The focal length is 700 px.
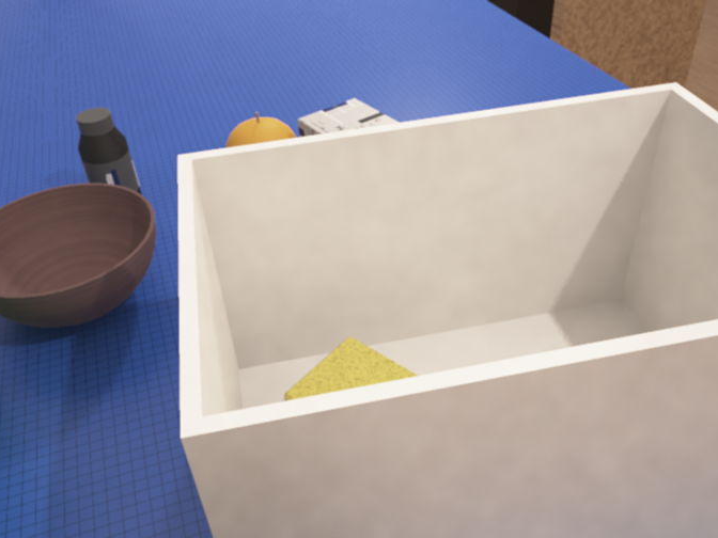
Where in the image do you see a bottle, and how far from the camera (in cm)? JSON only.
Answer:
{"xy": [105, 151], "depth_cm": 61.7}

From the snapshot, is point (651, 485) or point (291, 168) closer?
point (651, 485)

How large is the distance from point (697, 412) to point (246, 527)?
188 millimetres

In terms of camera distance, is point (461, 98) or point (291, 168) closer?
point (291, 168)

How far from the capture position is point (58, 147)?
769mm

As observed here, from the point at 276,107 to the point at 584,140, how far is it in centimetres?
46.8

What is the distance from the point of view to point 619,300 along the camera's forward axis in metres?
0.525

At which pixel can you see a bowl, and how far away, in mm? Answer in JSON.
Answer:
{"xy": [59, 254], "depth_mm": 588}

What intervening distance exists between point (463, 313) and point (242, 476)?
276 millimetres

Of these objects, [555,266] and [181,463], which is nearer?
[181,463]

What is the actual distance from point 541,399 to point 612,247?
0.261 metres

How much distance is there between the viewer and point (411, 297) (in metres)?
0.481

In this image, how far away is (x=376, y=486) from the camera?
27.5 centimetres

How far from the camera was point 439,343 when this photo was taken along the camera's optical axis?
499mm

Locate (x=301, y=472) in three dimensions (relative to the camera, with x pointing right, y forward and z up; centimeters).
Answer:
(-2.1, 26.0, -7.5)

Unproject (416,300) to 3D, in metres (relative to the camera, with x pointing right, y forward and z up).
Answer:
(0.039, 0.483, -0.022)

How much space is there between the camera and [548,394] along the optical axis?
261 millimetres

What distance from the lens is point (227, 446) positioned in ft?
0.795

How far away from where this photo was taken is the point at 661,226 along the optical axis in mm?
456
